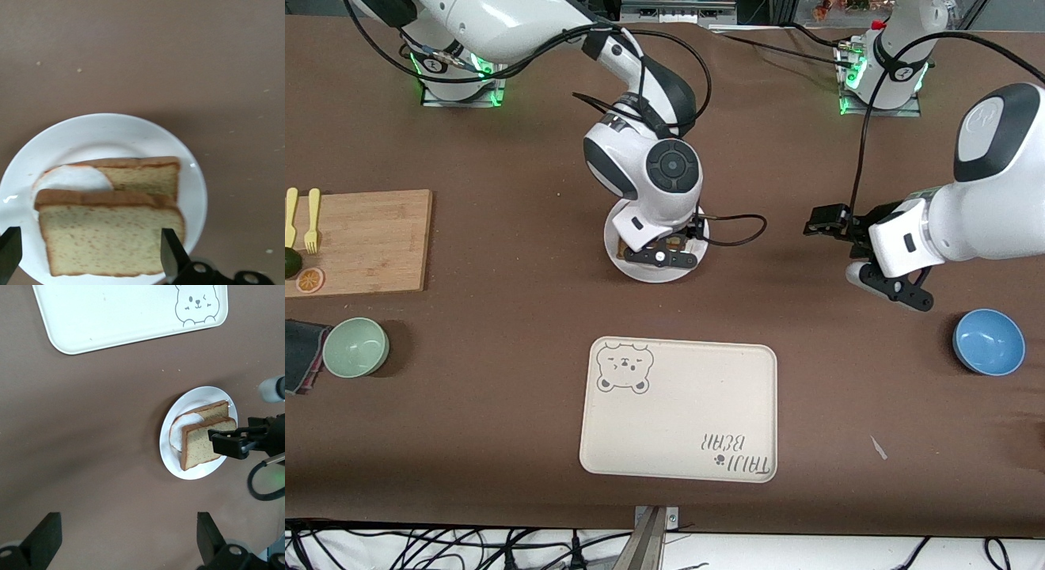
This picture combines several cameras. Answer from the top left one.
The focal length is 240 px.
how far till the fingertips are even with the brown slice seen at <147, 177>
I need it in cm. 7.9 cm.
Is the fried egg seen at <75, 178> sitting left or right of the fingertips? Left.
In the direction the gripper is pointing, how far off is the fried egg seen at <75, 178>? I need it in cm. 8.2 cm.
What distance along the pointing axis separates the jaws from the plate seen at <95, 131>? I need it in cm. 8.0 cm.
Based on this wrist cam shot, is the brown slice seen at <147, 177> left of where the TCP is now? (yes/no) No.
